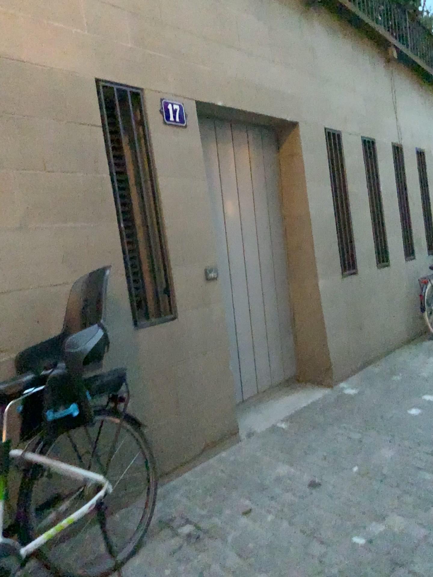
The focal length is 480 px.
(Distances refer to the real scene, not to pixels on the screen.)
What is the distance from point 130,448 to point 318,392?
235cm

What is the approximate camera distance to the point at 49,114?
2.43 meters

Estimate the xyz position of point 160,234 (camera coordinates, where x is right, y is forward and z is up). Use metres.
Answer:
(-0.34, 2.97, 0.30)

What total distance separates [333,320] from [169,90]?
8.25ft

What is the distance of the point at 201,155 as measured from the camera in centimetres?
334

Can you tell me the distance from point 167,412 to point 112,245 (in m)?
1.05

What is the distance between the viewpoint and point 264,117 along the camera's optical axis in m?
3.94

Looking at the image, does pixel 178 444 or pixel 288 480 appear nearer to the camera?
pixel 288 480

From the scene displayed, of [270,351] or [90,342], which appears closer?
[90,342]

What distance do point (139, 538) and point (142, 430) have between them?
23.3 inches

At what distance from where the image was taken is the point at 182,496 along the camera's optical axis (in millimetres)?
2637

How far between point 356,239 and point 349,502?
9.97ft

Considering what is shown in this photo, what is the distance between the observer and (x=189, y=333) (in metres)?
3.08

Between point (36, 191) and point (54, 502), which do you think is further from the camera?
point (36, 191)

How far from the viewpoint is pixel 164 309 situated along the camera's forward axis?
2.99 m

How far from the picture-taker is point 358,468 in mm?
2795

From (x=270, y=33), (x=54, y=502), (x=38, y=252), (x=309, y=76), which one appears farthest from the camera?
(x=309, y=76)

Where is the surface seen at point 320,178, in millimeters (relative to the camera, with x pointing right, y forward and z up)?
(975, 4457, 969)

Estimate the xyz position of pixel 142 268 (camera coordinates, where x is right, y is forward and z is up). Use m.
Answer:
(-0.45, 2.96, 0.09)

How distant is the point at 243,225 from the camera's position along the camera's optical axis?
4000 millimetres

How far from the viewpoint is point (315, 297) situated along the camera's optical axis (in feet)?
14.0

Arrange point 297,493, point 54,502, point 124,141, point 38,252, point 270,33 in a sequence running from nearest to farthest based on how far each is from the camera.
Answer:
1. point 54,502
2. point 38,252
3. point 297,493
4. point 124,141
5. point 270,33

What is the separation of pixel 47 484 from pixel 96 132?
178 cm
